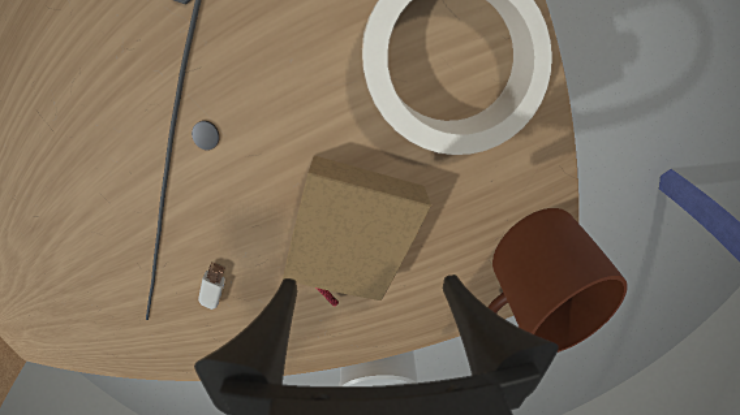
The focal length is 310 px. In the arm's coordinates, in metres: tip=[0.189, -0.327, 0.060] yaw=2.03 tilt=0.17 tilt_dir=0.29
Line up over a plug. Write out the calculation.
Plug: pixel (211, 286)
Spot straight below the gripper: (367, 216)
Gap right in the picture ≈ -0.121 m
Gap up in the picture ≈ -0.083 m
Picture right, in the arm's axes = (cos(yaw), sin(yaw)) = (cos(2.03), sin(2.03)) = (-0.443, 0.896)
Picture up, in the arm's axes = (-sin(yaw), cos(yaw)) = (-0.896, -0.443)
Move = gap right × picture right + gap up × picture up = -0.121 × (-0.443, 0.896) + (-0.083) × (-0.896, -0.443) = (0.128, -0.072) m
Target = tip + move = (0.189, -0.327) + (0.128, -0.072) = (0.317, -0.399) m
Distance to move = √(0.128² + (-0.072)²) = 0.147 m
Lined up already (within 0.02 m)? 0.147 ≥ 0.02, so no
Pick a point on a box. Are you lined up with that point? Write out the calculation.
Box: pixel (353, 229)
Spot straight below the gripper: (367, 216)
Gap right in the picture ≈ -0.008 m
Gap up in the picture ≈ -0.009 m
Picture right, in the arm's axes = (cos(yaw), sin(yaw)) = (cos(2.03), sin(2.03)) = (-0.443, 0.896)
Picture up, in the arm's axes = (-sin(yaw), cos(yaw)) = (-0.896, -0.443)
Move = gap right × picture right + gap up × picture up = -0.008 × (-0.443, 0.896) + (-0.009) × (-0.896, -0.443) = (0.012, -0.003) m
Target = tip + move = (0.189, -0.327) + (0.012, -0.003) = (0.201, -0.330) m
Distance to move = √(0.012² + (-0.003)²) = 0.012 m
Lined up (within 0.02 m)? 0.012 < 0.02, so yes
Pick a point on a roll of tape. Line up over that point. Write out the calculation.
Roll of tape: pixel (521, 76)
Spot straight below the gripper: (367, 216)
Gap right in the picture ≈ 0.081 m
Gap up in the picture ≈ 0.081 m
Picture right, in the arm's axes = (cos(yaw), sin(yaw)) = (cos(2.03), sin(2.03)) = (-0.443, 0.896)
Picture up, in the arm's axes = (-sin(yaw), cos(yaw)) = (-0.896, -0.443)
Move = gap right × picture right + gap up × picture up = 0.081 × (-0.443, 0.896) + 0.081 × (-0.896, -0.443) = (-0.108, 0.037) m
Target = tip + move = (0.189, -0.327) + (-0.108, 0.037) = (0.081, -0.290) m
Distance to move = √((-0.108)² + 0.037²) = 0.114 m
Lined up already (within 0.02 m)? 0.114 ≥ 0.02, so no
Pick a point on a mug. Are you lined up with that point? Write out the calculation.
Mug: pixel (554, 273)
Spot straight below the gripper: (367, 216)
Gap right in the picture ≈ 0.112 m
Gap up in the picture ≈ -0.023 m
Picture right, in the arm's axes = (cos(yaw), sin(yaw)) = (cos(2.03), sin(2.03)) = (-0.443, 0.896)
Picture up, in the arm's axes = (-sin(yaw), cos(yaw)) = (-0.896, -0.443)
Move = gap right × picture right + gap up × picture up = 0.112 × (-0.443, 0.896) + (-0.023) × (-0.896, -0.443) = (-0.029, 0.111) m
Target = tip + move = (0.189, -0.327) + (-0.029, 0.111) = (0.160, -0.216) m
Distance to move = √((-0.029)² + 0.111²) = 0.115 m
Lined up (within 0.02 m)? 0.115 ≥ 0.02, so no
